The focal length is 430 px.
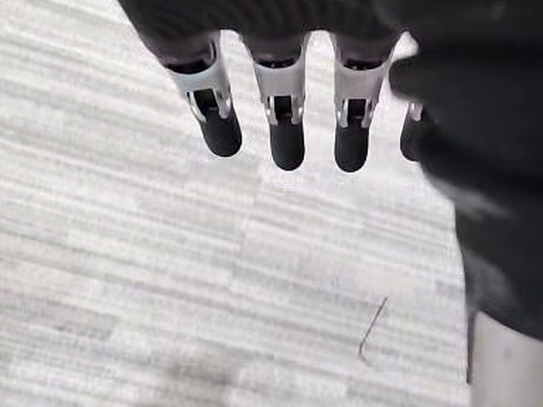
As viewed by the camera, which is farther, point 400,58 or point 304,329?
point 304,329

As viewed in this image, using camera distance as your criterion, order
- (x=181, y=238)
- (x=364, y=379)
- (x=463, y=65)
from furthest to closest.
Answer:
(x=181, y=238), (x=364, y=379), (x=463, y=65)

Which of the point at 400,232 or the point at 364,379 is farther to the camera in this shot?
the point at 400,232

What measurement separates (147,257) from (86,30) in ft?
1.487

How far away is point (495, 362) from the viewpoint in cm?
7.7

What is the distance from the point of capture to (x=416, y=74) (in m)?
0.068

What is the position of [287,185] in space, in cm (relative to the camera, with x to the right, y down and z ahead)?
(2.8, -2.7, 70.2)

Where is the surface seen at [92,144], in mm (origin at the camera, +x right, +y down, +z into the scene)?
(-264, -83, 710)

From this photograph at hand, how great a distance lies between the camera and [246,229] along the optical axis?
2.141ft

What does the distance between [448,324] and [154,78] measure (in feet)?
2.065

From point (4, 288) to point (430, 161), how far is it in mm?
634

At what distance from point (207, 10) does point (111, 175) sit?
2.074 feet

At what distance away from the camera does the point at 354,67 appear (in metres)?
0.139

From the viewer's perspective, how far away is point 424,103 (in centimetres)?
7.1

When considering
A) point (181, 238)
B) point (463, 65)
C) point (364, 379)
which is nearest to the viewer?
point (463, 65)

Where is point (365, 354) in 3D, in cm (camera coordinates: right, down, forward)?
(13.0, 20.9, 56.1)

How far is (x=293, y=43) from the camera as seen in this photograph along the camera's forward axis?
12.9 centimetres

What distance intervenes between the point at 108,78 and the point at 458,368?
2.361ft

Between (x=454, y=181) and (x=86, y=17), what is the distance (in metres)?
0.917

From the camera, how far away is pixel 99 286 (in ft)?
1.937

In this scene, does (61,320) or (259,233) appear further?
(259,233)

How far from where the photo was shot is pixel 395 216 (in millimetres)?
690

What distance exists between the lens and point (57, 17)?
848 millimetres
